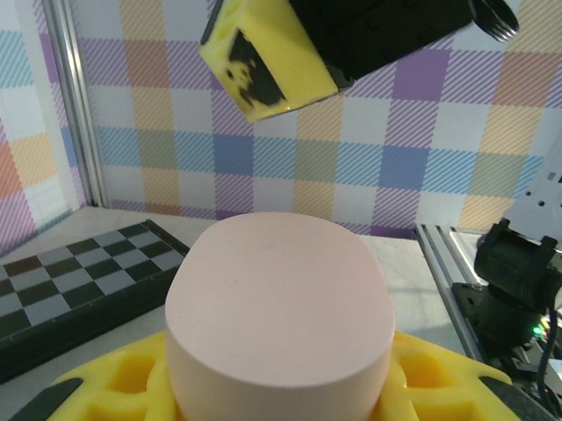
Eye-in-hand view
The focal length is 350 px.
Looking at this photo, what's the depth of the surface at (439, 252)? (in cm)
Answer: about 62.8cm
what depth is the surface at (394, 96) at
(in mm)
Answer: about 640mm
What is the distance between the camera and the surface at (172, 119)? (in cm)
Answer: about 73.1cm
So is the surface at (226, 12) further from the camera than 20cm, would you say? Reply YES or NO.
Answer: NO
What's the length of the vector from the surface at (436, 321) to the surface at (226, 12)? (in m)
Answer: about 0.469m
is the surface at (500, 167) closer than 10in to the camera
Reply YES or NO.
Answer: NO
